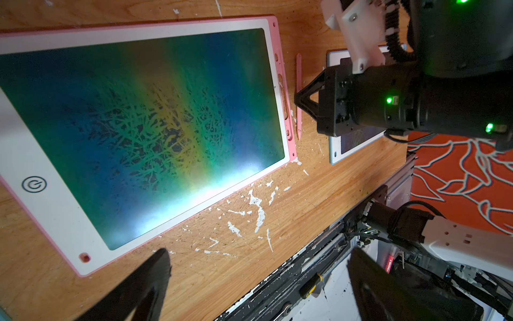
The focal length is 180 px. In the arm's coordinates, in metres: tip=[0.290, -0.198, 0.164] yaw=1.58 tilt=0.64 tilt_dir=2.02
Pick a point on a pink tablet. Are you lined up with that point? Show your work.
Pink tablet: pixel (145, 119)
Spot straight below the gripper: (189, 180)
Gap right in the image ≈ -0.037 m
Gap up in the image ≈ 0.066 m
Image right, in the arm's axes = (cos(yaw), sin(yaw)) = (cos(1.58), sin(1.58)) = (-0.009, 1.000)
Image up, in the arm's axes = (-sin(yaw), cos(yaw)) = (-1.000, -0.009)
Move = gap right · image right + gap up · image up = -0.037 · (-0.009, 1.000) + 0.066 · (-1.000, -0.009) = (-0.066, -0.038) m
Goal = tip + move = (0.290, -0.198) + (-0.066, -0.038) = (0.224, -0.236) m
Length of the move = √((-0.066)² + (-0.038)²) = 0.076 m
Lined up (within 0.02 m)? 0.076 ≥ 0.02, so no
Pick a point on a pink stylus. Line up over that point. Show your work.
Pink stylus: pixel (298, 57)
Spot straight below the gripper: (189, 180)
Gap right in the image ≈ 0.163 m
Gap up in the image ≈ 0.148 m
Image right, in the arm's axes = (cos(yaw), sin(yaw)) = (cos(1.58), sin(1.58)) = (-0.009, 1.000)
Image up, in the arm's axes = (-sin(yaw), cos(yaw)) = (-1.000, -0.009)
Move = gap right · image right + gap up · image up = 0.163 · (-0.009, 1.000) + 0.148 · (-1.000, -0.009) = (-0.149, 0.162) m
Goal = tip + move = (0.290, -0.198) + (-0.149, 0.162) = (0.141, -0.036) m
Length of the move = √((-0.149)² + 0.162²) = 0.220 m
Already lined up (within 0.02 m)? 0.220 ≥ 0.02, so no
